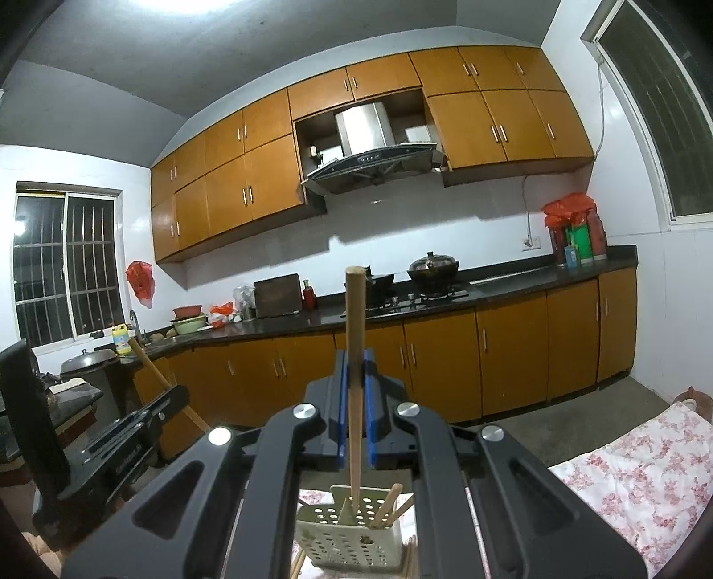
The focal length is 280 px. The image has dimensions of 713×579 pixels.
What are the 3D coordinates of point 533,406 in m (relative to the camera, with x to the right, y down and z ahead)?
(1.072, 0.696, 1.281)

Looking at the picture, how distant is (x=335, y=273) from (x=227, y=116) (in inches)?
62.83

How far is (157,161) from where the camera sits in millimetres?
1989

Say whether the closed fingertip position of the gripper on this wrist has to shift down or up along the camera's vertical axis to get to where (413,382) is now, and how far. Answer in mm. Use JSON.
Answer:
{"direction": "down", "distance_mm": 463}

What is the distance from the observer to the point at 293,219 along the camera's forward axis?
196.5 cm

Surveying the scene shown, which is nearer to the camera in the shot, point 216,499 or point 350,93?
point 216,499

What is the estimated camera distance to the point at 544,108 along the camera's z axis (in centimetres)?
118.9

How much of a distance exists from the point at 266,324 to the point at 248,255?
723mm

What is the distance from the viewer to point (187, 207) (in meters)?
1.89

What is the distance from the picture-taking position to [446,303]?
4.382 ft

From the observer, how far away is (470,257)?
179.0cm

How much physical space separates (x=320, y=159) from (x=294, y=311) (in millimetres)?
1197

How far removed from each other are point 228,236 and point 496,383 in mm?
2124

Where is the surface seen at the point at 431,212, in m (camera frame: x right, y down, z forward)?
(0.542, -0.552, 1.826)

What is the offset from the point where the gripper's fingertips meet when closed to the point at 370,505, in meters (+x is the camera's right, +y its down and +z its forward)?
(0.018, 0.221, 0.124)

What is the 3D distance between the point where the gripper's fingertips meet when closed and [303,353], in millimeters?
1466

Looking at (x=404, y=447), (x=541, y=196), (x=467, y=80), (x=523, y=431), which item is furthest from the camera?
(x=541, y=196)

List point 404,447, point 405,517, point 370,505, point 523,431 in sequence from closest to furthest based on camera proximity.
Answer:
point 404,447 < point 370,505 < point 405,517 < point 523,431

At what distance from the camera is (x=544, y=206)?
160.5cm

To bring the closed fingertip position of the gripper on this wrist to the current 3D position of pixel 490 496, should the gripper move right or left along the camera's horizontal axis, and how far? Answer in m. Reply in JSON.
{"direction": "right", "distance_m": 0.032}

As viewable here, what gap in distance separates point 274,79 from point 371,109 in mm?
883

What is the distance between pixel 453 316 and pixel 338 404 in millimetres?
1337

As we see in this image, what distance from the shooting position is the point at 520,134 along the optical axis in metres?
1.27

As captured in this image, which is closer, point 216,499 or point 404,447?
point 216,499

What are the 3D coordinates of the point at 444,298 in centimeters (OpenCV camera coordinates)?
(48.4, 4.3, 141.5)

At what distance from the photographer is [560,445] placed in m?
0.90

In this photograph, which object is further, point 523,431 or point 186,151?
point 186,151
